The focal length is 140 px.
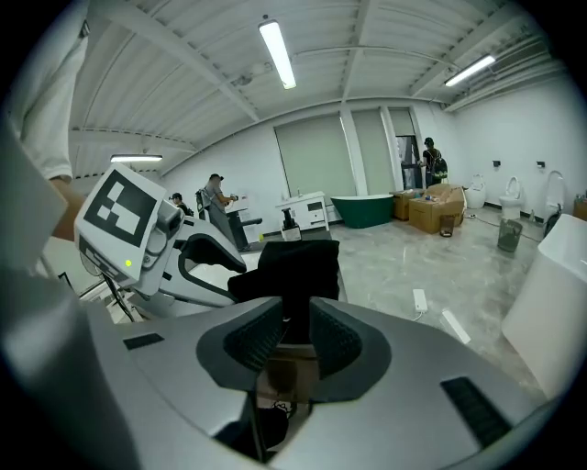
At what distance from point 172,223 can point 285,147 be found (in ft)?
11.495

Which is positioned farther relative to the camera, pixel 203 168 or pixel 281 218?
pixel 203 168

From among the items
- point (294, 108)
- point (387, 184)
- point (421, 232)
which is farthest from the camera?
point (387, 184)

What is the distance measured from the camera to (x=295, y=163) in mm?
3105

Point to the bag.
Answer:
[299,256]

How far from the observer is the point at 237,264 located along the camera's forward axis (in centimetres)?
19.6

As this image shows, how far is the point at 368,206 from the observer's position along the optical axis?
2.354 m

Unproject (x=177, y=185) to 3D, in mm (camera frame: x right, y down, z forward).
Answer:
(-3776, -1408, 3580)

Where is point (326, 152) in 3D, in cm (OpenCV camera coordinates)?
(73.2, -177.2, 293.3)

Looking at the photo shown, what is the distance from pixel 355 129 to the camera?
8.443ft

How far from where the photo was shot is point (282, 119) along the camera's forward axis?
2.770 metres

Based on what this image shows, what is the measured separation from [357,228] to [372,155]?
177.3 cm

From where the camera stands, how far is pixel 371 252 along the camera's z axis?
1.683 metres

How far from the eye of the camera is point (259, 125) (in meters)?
2.860

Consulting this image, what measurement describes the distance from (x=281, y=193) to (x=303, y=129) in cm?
160.4

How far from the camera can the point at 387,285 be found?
110.3cm

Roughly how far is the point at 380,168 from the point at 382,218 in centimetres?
128.6

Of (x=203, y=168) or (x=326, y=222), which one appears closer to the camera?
(x=326, y=222)
